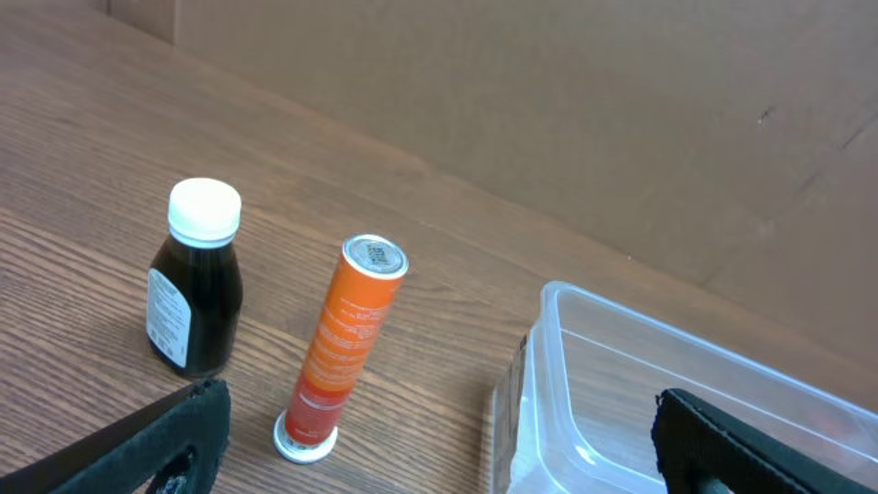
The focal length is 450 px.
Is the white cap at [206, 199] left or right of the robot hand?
left
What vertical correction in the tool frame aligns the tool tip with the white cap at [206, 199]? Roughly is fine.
2 millimeters up
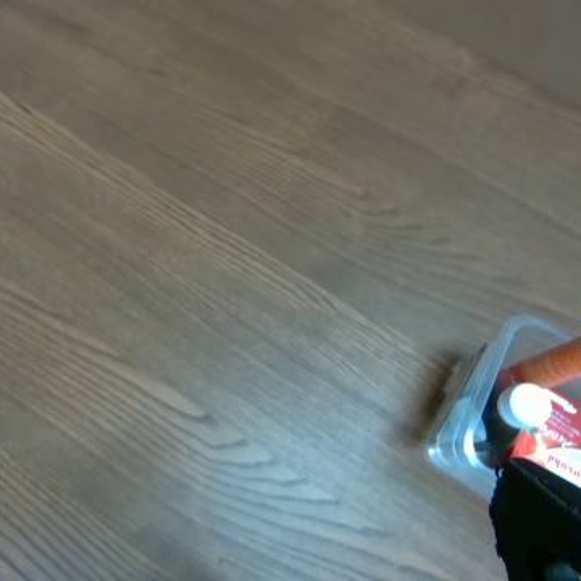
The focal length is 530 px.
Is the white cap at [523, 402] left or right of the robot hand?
right
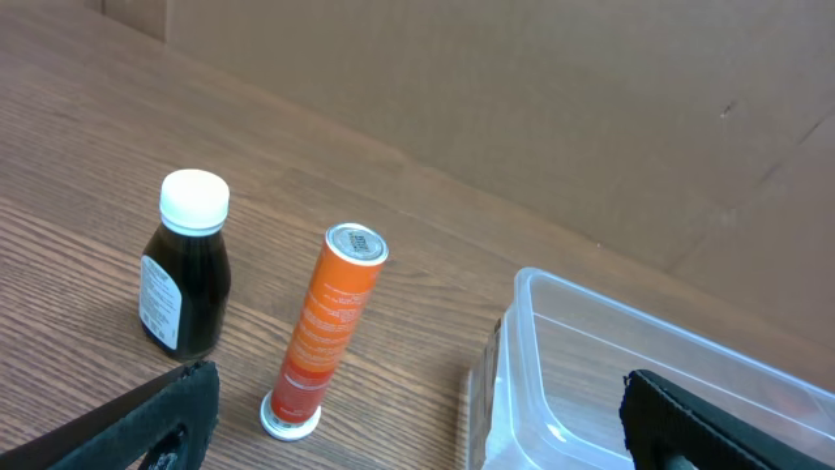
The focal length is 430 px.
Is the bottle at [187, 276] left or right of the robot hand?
left
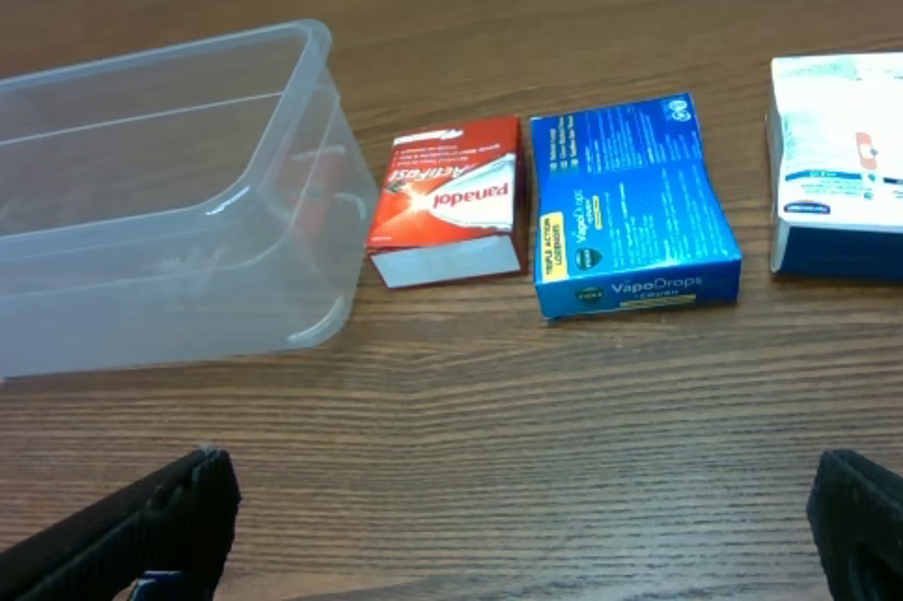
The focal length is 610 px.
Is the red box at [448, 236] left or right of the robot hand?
left
